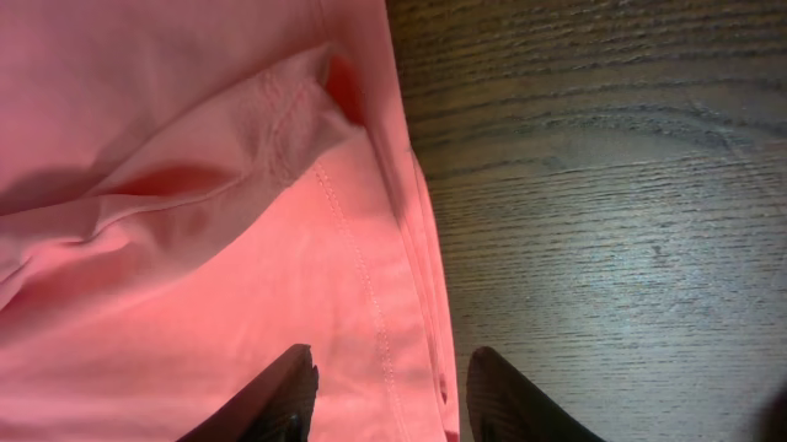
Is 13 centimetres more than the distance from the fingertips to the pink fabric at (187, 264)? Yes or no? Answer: yes
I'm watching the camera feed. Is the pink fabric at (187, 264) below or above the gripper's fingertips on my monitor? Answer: above
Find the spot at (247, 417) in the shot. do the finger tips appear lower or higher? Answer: higher
